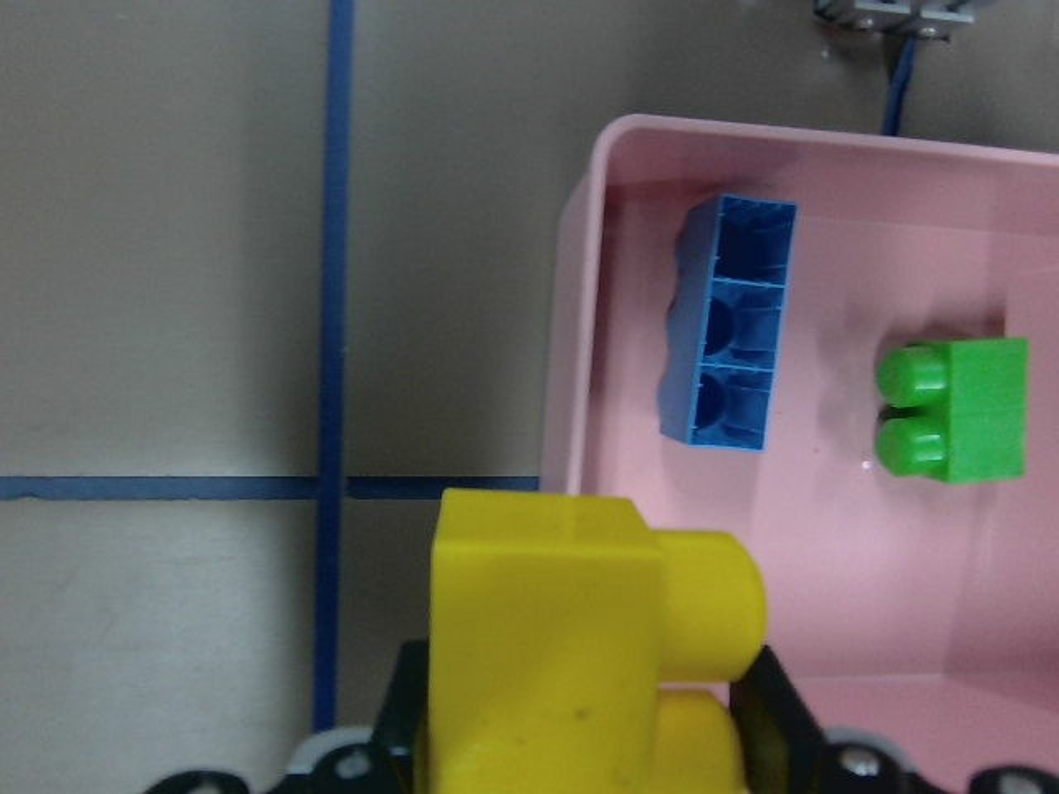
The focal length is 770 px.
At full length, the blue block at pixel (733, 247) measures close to 9.5 cm.
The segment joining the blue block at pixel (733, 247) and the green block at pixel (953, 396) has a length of 10.7 cm.
